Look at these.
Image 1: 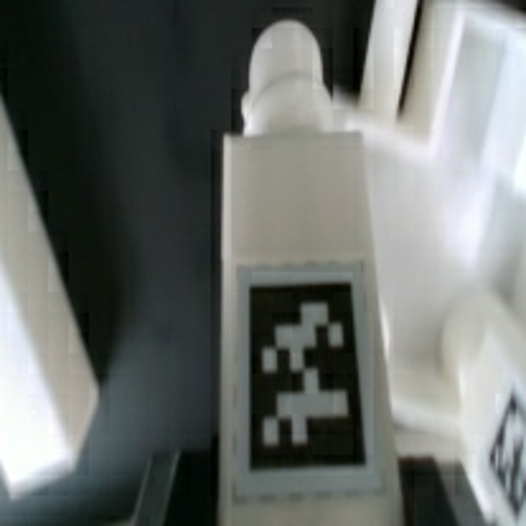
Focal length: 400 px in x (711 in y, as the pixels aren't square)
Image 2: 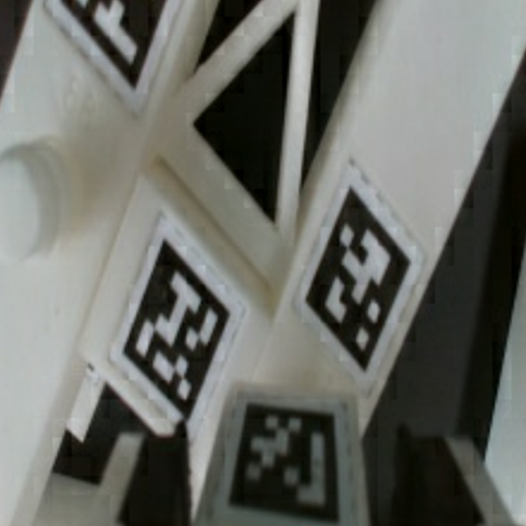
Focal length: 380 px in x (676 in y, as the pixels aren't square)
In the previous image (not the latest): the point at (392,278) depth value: 18.6 centimeters.
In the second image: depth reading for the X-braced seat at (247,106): 18.6 centimeters.
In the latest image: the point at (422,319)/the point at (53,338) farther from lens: The point at (422,319).
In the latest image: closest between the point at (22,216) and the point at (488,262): The point at (22,216).
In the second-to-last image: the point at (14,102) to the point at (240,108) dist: 9.3 centimeters.
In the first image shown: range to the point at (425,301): 18.7 centimeters.
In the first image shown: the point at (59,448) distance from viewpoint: 17.6 centimeters.
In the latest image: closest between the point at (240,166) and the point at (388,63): The point at (388,63).
